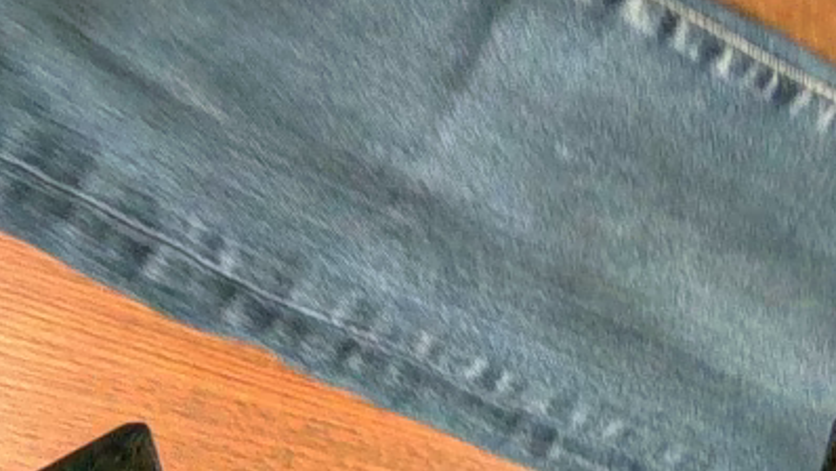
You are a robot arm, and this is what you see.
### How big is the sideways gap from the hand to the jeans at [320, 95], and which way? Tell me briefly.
48 mm left, more or less.

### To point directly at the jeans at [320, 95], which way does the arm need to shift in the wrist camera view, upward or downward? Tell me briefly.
Up, in its own frame.

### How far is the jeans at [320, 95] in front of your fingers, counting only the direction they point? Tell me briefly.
Something like 111 mm.

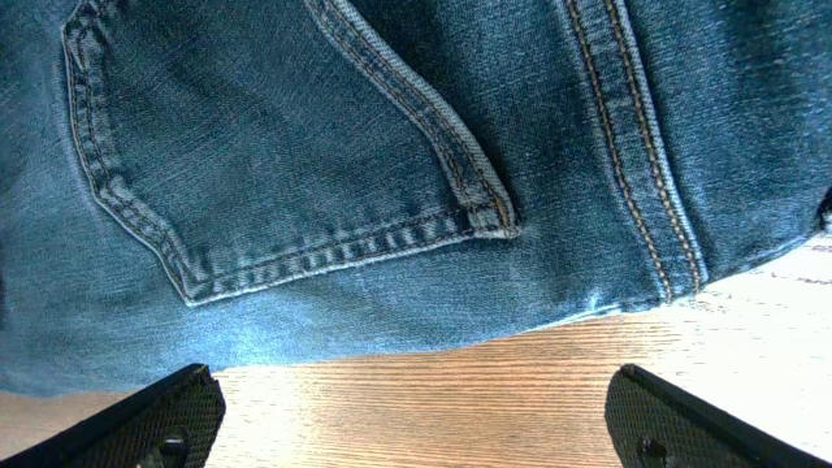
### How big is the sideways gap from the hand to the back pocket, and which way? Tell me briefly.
47 mm left, more or less.

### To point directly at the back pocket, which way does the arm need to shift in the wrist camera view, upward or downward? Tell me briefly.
Up, in its own frame.

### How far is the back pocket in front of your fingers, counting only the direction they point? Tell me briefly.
Something like 77 mm.

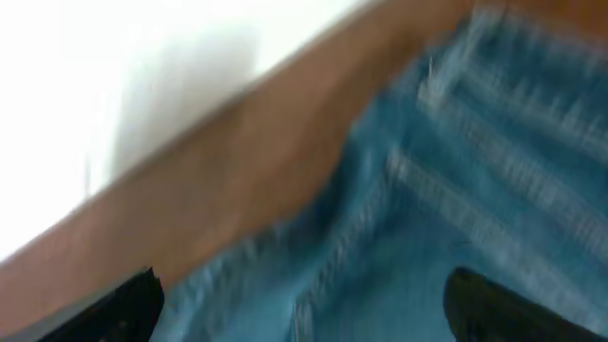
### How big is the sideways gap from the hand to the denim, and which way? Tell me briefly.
116 mm right, more or less.

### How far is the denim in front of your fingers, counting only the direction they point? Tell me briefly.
Something like 120 mm.

